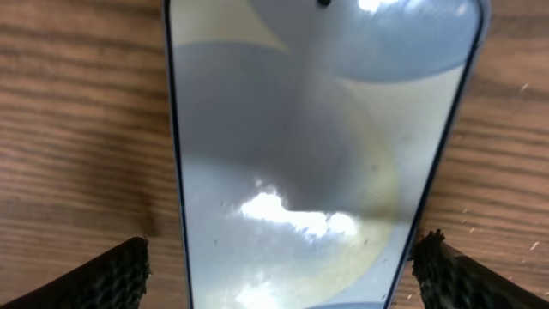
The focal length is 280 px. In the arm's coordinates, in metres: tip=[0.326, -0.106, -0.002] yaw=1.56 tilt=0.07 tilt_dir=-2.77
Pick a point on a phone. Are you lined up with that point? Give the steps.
Phone: pixel (317, 82)
Spot straight below the gripper: (272, 243)
Gap right in the image ≈ 0.011 m
Gap up in the image ≈ 0.057 m
Image right, in the arm's axes = (cos(yaw), sin(yaw)) = (cos(1.56), sin(1.56)) = (0.011, 1.000)
Image up, in the arm's axes = (-sin(yaw), cos(yaw)) = (-1.000, 0.011)
Move = gap right × image right + gap up × image up = 0.011 × (0.011, 1.000) + 0.057 × (-1.000, 0.011) = (-0.057, 0.012) m
Target = tip + move = (0.326, -0.106) + (-0.057, 0.012) = (0.269, -0.094) m
Distance to move = √((-0.057)² + 0.012²) = 0.058 m
Lined up (within 0.02 m)? 0.058 ≥ 0.02, so no
